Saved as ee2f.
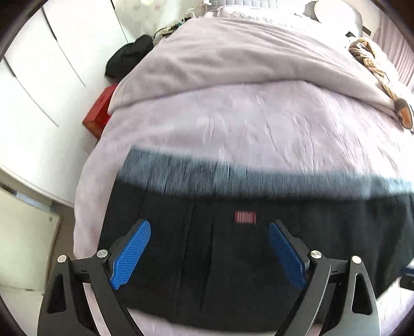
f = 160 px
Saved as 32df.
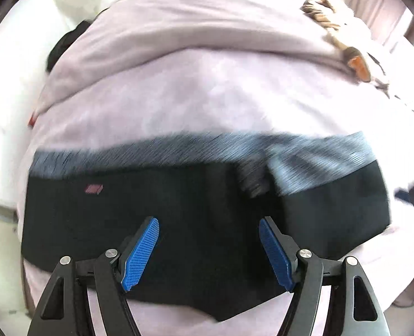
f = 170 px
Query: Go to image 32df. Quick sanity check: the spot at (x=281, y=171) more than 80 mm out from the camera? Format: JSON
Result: {"value": true}
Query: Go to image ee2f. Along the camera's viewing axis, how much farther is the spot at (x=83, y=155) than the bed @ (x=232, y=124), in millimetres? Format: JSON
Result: {"value_mm": 593}
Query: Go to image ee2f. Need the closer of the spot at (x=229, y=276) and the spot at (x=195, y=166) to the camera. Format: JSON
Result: {"value": "spot at (x=229, y=276)"}
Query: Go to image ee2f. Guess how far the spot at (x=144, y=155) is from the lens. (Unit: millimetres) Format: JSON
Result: {"value_mm": 163}
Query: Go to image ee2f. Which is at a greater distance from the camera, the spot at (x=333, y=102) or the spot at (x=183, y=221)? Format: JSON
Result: {"value": "spot at (x=333, y=102)"}
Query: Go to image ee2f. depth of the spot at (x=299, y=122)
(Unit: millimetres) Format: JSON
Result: {"value_mm": 162}
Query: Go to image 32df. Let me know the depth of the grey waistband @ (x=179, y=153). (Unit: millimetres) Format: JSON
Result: {"value_mm": 205}
